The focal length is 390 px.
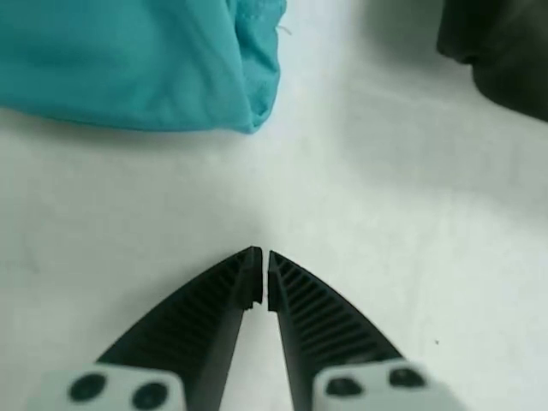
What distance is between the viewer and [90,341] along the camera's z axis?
12.2 centimetres

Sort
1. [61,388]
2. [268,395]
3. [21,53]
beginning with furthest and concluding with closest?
[268,395] → [21,53] → [61,388]

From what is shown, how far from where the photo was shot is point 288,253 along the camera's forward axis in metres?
0.127

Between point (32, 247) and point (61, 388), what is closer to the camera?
point (61, 388)

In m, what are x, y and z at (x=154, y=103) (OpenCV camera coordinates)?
(-0.035, -0.028, 0.105)

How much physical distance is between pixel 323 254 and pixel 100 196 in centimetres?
7.3

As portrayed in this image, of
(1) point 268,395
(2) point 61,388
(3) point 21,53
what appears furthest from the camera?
(1) point 268,395

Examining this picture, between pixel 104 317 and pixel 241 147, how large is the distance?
2.71 inches

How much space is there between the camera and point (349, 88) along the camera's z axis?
0.126m

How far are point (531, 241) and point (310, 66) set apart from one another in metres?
0.099

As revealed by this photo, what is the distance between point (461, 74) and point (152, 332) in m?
0.123

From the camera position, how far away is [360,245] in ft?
0.426

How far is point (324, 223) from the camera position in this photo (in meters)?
0.128

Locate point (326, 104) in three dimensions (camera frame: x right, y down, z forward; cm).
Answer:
(1.4, -3.3, 12.6)

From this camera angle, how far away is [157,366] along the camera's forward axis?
0.263ft

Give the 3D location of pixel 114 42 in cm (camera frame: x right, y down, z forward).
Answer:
(-4.3, -4.2, 9.9)

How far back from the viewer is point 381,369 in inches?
2.98

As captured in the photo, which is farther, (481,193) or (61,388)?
(481,193)

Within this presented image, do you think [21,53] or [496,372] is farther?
[496,372]

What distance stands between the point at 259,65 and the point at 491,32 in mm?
63

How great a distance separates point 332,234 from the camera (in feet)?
0.422

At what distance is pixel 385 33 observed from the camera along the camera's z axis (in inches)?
4.98

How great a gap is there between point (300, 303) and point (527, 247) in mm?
90
